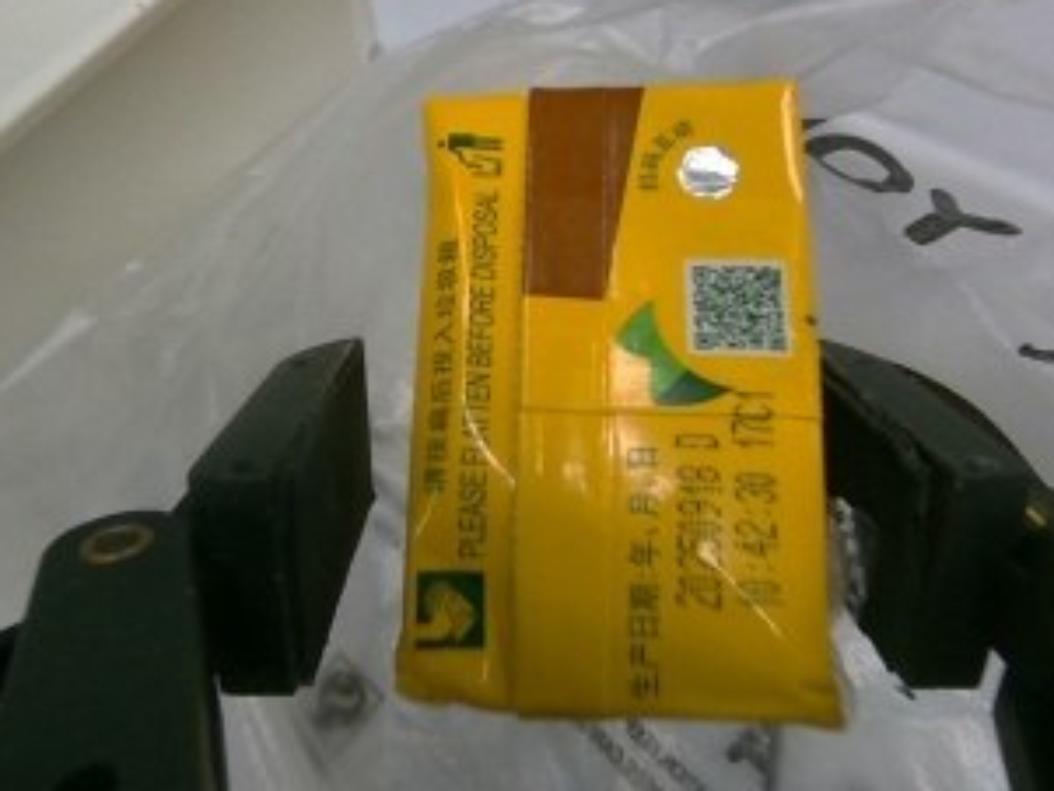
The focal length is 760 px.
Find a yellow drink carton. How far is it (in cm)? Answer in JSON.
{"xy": [614, 407], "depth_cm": 7.1}
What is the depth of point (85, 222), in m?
0.144
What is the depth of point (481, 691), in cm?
6.8
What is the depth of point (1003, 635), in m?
0.071
